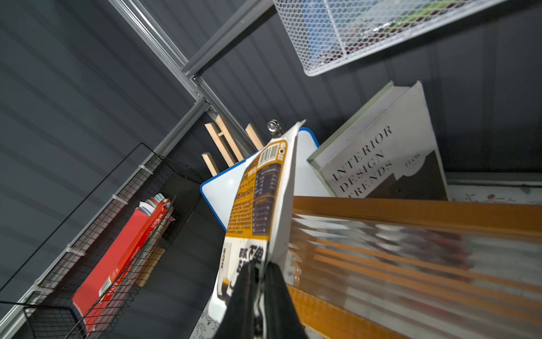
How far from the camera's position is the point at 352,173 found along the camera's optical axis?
27.3 cm

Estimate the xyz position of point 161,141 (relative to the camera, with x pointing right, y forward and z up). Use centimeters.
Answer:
(-28.7, 53.6, 6.4)

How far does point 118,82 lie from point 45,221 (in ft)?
1.073

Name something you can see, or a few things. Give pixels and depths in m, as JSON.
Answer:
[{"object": "book", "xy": [381, 158], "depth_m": 0.276}]

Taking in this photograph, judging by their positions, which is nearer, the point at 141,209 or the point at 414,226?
the point at 414,226

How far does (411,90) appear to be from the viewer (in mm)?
245

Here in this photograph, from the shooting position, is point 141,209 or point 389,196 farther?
point 141,209

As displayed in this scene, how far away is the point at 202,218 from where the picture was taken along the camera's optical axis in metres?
0.614

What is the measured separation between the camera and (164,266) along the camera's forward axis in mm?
537

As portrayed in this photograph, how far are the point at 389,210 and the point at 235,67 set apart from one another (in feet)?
1.509

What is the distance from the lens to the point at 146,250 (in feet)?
1.225

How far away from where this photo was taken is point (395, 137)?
267 millimetres

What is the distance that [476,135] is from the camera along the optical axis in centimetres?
34.3

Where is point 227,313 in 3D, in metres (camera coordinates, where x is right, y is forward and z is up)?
(-0.011, 0.060, -0.044)

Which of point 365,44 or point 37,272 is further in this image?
point 37,272

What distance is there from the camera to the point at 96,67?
449 mm

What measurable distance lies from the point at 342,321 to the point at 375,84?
1.212 ft

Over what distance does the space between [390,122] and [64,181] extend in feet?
2.063
